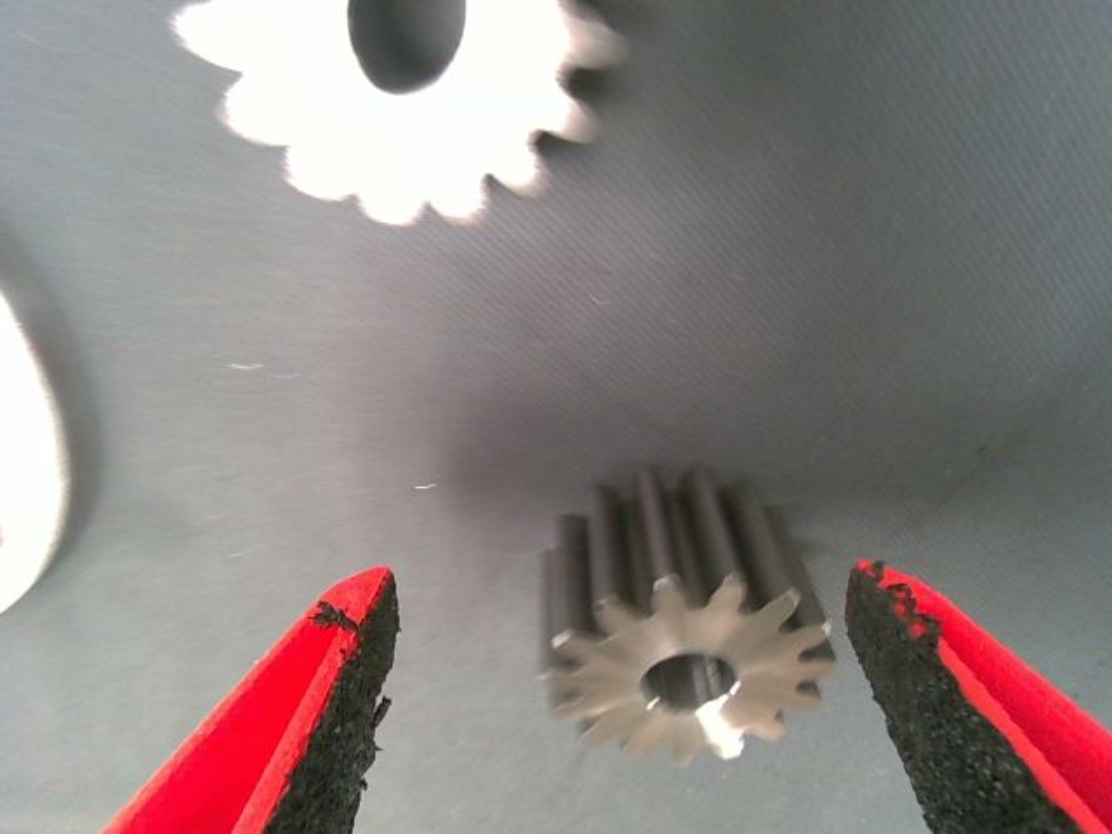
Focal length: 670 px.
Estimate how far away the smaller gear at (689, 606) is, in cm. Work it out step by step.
Real size ~ 5.1 cm
Edge pixels: (689, 478), (689, 761)
Apparent size = 761 - 478 = 283 px
Distance = focal length * real size / apparent size = 670 * 5.1 / 283 = 12.1 cm
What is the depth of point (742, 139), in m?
0.09
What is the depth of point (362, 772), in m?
0.08
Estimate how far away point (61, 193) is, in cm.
9.1
